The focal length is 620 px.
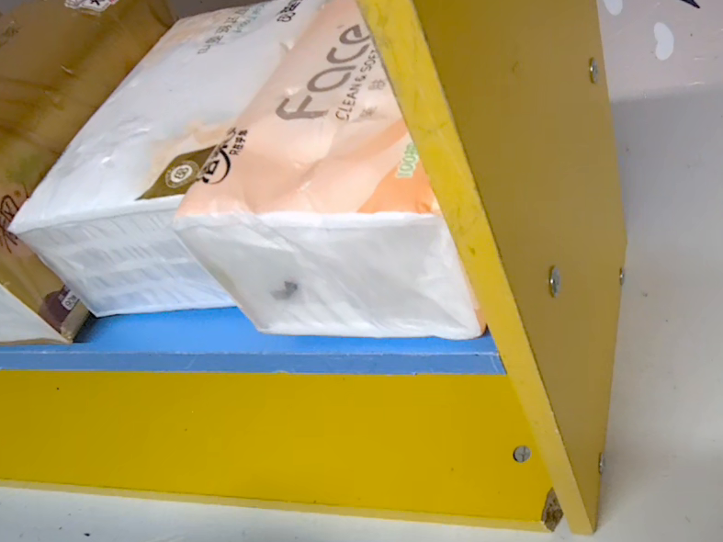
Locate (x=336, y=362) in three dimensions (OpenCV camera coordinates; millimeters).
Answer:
(-7, 32, 233)

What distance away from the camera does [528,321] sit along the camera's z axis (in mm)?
190

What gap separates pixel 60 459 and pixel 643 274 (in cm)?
40.2

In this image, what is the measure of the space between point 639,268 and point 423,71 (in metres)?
0.29

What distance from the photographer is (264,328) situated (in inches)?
9.37

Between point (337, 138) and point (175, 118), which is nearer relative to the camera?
point (337, 138)

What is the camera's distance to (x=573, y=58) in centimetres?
25.7

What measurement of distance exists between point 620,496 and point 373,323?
0.17 metres

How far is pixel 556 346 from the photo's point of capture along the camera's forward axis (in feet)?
0.71

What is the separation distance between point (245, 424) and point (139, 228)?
202mm

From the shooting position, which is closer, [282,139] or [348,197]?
[348,197]

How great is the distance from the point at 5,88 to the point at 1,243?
6.3 cm

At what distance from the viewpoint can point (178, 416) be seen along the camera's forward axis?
0.45 m

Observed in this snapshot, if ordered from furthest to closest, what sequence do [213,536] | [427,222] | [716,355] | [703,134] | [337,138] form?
[703,134], [213,536], [716,355], [337,138], [427,222]

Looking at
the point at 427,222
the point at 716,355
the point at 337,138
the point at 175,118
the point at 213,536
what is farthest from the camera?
the point at 213,536

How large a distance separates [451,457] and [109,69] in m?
0.23

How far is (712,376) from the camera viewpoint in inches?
11.99

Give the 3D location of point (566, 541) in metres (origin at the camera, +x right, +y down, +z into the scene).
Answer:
(0.100, 0.126, 0.282)

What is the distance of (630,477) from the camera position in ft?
0.94

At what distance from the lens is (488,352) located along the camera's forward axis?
0.20 metres

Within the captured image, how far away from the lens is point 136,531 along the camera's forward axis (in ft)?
1.34

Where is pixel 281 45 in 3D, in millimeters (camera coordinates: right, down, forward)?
(-26, -80, 272)

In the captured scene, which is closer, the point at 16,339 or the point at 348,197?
the point at 348,197
